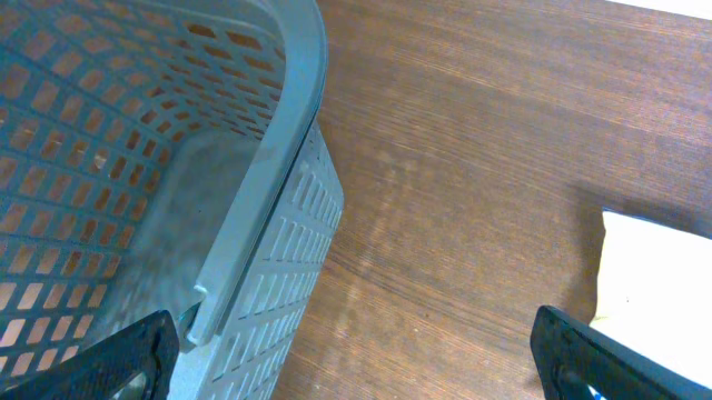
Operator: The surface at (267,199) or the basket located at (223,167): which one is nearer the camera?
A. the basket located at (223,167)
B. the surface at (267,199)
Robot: B
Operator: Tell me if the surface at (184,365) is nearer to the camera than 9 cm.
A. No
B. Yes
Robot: A
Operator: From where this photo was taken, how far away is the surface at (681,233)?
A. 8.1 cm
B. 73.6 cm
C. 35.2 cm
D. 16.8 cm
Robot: C
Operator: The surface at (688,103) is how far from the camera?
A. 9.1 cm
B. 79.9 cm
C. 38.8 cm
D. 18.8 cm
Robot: C
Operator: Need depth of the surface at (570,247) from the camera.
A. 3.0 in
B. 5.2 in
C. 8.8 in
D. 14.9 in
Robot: D
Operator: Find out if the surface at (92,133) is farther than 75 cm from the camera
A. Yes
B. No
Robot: B
